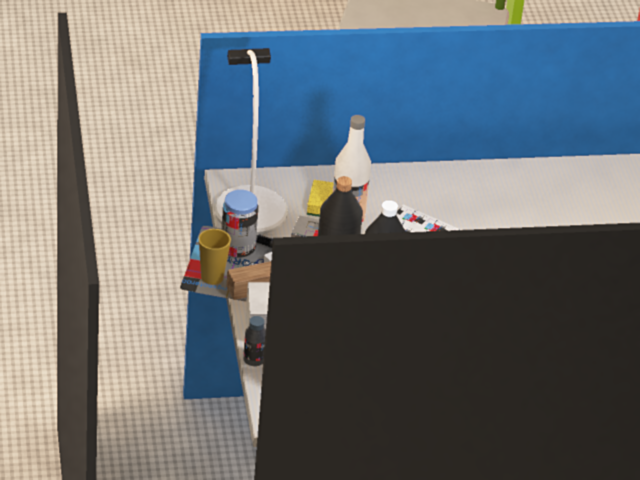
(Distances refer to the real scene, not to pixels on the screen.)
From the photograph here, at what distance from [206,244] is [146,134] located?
1.744m

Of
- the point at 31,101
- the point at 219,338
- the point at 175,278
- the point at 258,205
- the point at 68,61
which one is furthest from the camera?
the point at 31,101

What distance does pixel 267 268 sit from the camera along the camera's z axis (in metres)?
4.848

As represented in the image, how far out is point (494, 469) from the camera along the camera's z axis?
4.540 metres

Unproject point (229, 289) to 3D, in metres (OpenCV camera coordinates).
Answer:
(-0.190, 0.104, 4.848)

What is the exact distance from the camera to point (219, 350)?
5.654 metres

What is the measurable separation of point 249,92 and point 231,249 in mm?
421

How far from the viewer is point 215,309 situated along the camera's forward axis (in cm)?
556.4

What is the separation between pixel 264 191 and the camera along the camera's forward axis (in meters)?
5.093

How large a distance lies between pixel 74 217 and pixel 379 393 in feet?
2.320

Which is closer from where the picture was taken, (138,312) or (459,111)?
(459,111)

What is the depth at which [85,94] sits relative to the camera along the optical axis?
6.678m

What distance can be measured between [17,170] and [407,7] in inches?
45.84

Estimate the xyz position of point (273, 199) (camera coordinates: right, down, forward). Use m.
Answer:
(-0.102, -0.089, 5.074)

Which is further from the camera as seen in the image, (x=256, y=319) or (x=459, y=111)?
(x=459, y=111)

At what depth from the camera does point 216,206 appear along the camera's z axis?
504.1 centimetres

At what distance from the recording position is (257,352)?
4.664m
